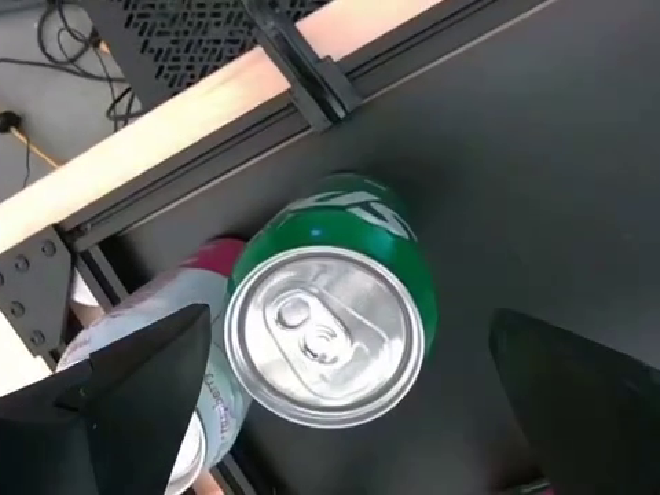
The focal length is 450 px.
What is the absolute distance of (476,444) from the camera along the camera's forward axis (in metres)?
0.267

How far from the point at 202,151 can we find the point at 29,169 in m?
1.151

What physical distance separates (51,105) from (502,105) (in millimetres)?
1161

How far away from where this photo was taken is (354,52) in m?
0.202

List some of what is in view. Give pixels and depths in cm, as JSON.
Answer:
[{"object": "green can", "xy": [326, 330], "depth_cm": 11.9}]

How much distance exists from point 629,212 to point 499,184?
64 millimetres

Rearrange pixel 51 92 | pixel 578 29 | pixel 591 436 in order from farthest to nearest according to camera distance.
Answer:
pixel 51 92 → pixel 578 29 → pixel 591 436

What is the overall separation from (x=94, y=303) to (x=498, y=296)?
0.730 feet

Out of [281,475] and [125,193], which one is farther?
[281,475]

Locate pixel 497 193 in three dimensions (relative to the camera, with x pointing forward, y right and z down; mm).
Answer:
(227, 84, -27)

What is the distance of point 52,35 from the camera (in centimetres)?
100.1

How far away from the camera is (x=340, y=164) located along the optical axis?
0.229 metres

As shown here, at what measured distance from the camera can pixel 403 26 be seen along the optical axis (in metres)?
0.197

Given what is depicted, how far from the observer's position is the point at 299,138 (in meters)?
0.227

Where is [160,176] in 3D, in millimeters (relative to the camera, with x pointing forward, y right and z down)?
(222, -86, -36)

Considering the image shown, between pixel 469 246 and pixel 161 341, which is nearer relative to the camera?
pixel 161 341

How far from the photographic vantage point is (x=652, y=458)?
63 millimetres

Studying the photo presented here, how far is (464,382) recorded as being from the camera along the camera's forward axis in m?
0.257
